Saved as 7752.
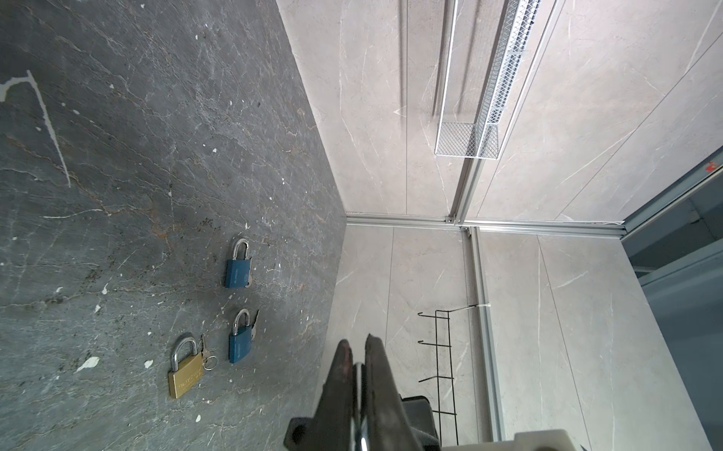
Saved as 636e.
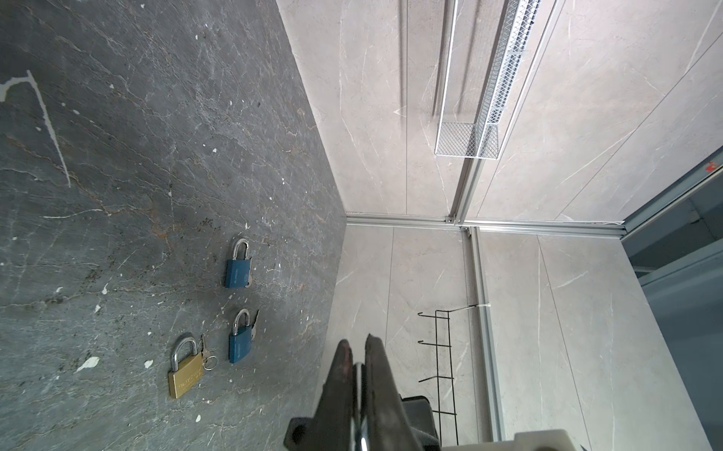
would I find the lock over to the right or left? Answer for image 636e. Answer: left
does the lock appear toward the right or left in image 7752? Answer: left
